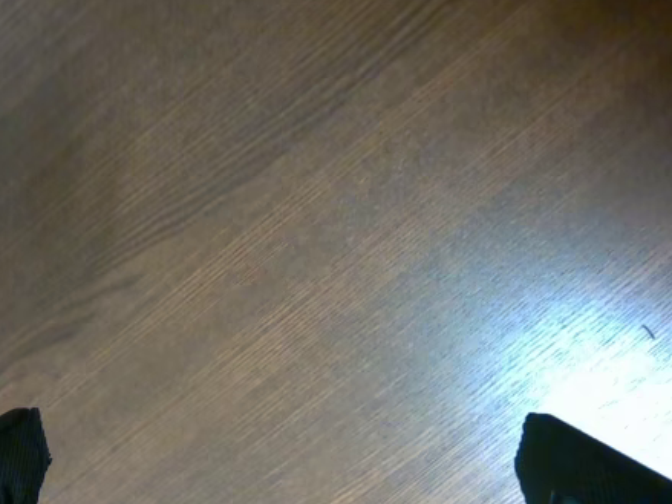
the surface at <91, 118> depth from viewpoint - 29.2 centimeters
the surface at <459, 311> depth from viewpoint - 30.8 centimeters
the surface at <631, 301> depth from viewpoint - 31.4 centimeters
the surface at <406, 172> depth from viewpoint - 30.4 centimeters
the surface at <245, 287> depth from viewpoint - 30.0 centimeters
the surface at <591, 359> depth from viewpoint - 31.3 centimeters
